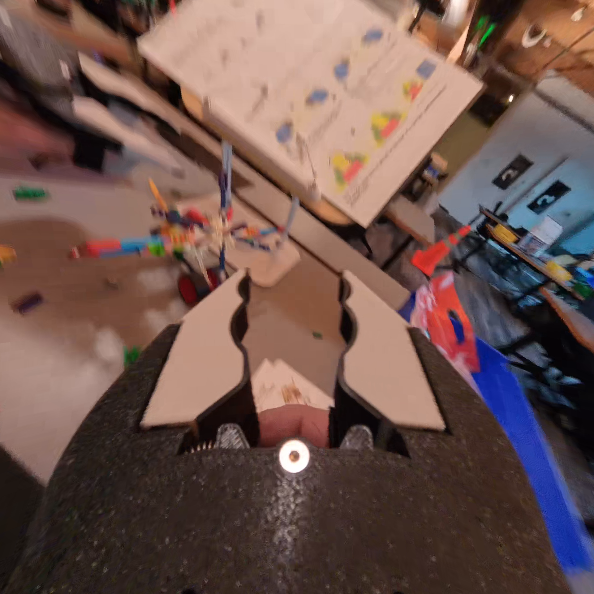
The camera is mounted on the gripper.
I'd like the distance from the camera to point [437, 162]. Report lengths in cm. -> 300.9 centimetres.
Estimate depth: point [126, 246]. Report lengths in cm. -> 22.3 centimetres.
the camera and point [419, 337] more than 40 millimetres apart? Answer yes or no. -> Yes.
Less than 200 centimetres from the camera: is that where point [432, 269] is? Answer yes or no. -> No.
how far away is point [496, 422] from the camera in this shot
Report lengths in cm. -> 6.2 centimetres.
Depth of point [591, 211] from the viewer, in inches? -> 185.2 inches.
